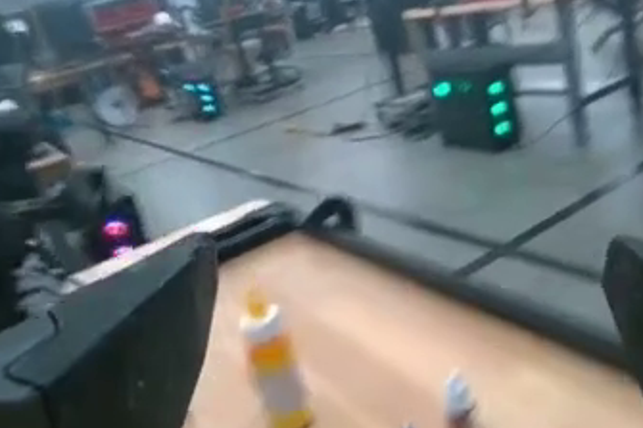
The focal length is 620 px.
end effector lateral offset to the tiny white-tipped bottle seen at <459, 402>:
Right 6.4 centimetres.
range to the tiny white-tipped bottle seen at <459, 402>:
40.8 centimetres.
the tiny white-tipped bottle seen at <459, 402> offset above or below gripper aim (wrist camera):
Down 22.9 centimetres.
